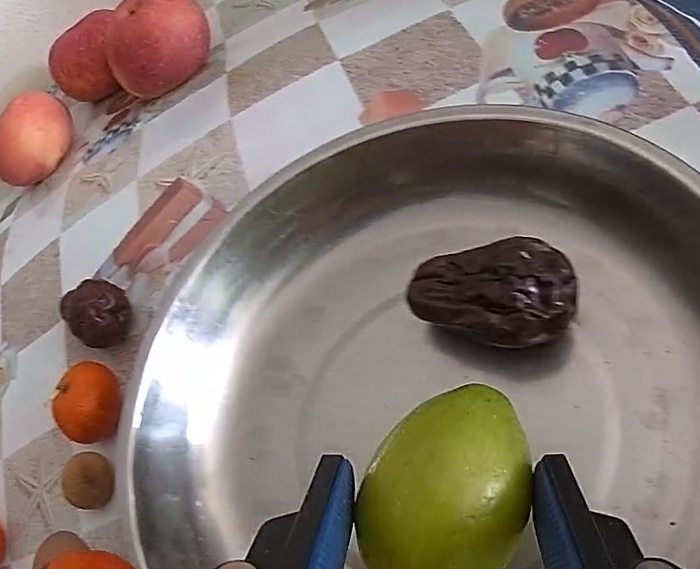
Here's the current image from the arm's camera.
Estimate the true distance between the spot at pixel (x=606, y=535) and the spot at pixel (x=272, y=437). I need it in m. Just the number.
0.145

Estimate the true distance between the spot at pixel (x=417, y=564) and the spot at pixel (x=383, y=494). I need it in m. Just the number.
0.016

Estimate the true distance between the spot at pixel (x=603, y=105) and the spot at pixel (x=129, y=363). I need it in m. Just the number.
0.246

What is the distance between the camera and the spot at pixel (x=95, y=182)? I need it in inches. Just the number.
13.0

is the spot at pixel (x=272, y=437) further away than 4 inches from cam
yes

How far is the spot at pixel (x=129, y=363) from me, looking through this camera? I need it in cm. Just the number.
25.2

